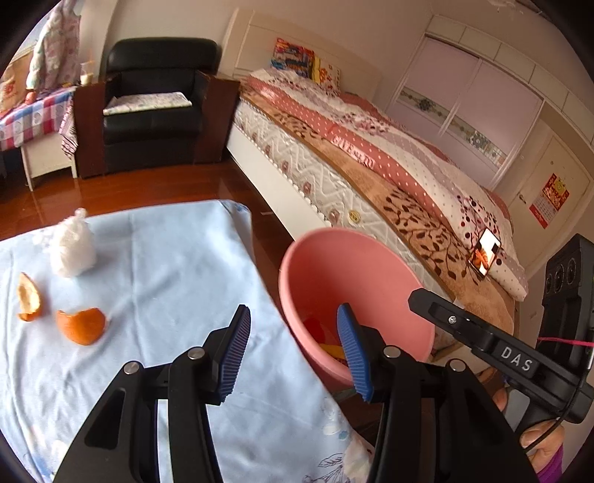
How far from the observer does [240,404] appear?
16.7cm

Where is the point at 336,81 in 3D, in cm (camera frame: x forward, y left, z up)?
(165.4, -37.2, 156.7)

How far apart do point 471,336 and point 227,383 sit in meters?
0.134

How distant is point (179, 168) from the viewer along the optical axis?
45.57 inches

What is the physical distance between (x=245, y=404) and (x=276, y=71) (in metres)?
1.720

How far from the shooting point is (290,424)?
0.166 metres

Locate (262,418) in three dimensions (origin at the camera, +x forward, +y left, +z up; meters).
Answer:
(0.163, 0.029, -0.148)

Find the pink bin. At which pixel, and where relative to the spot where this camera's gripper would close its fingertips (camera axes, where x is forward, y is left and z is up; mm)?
[297,245], offset (144, -2, 43)

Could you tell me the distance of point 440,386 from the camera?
0.061 meters

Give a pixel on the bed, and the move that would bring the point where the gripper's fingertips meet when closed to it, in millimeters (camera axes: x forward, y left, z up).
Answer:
[371, 149], offset (501, -236, 355)

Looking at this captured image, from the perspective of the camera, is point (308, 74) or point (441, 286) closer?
point (441, 286)

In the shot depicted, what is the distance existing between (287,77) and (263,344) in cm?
154.4

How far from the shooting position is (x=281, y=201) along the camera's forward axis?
0.947m

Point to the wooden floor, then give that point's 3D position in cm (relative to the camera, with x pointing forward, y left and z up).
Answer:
(130, 190), at (92.0, 84.8, 32.1)

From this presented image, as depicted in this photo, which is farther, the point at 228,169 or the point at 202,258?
the point at 228,169

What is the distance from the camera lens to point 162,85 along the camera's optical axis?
999mm

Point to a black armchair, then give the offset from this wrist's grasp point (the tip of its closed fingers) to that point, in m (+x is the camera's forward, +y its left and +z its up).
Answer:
[154,127], offset (0.735, 0.709, 0.666)

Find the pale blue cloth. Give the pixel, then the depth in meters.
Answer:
(167, 260), 0.235 meters

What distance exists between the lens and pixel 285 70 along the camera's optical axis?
125.5 centimetres

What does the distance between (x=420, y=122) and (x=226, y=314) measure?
10.274ft

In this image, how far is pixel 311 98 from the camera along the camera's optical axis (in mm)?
946

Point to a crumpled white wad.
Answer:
(72,247)

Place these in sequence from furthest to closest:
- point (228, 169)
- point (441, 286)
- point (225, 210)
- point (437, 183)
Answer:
point (228, 169), point (437, 183), point (441, 286), point (225, 210)
